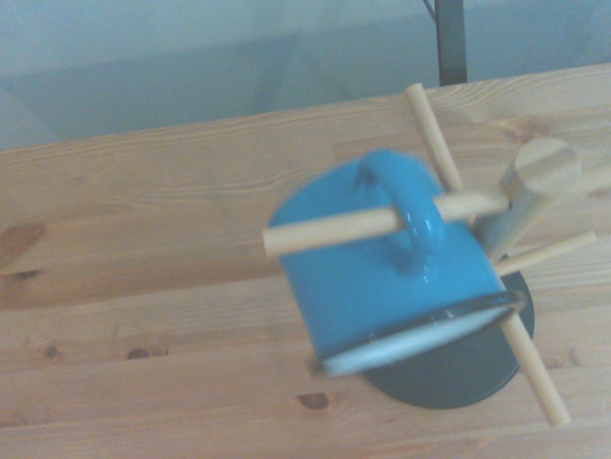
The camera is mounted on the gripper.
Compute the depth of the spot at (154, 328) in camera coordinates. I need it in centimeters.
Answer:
Somewhere near 51.4 centimeters.
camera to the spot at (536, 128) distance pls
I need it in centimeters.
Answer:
Somewhere near 53.5 centimeters.
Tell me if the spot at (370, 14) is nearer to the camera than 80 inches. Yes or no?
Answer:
yes
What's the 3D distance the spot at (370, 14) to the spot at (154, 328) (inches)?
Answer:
~25.0 inches
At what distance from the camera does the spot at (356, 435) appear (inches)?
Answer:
18.4 inches from the camera.
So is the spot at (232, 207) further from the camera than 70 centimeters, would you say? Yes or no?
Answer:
no
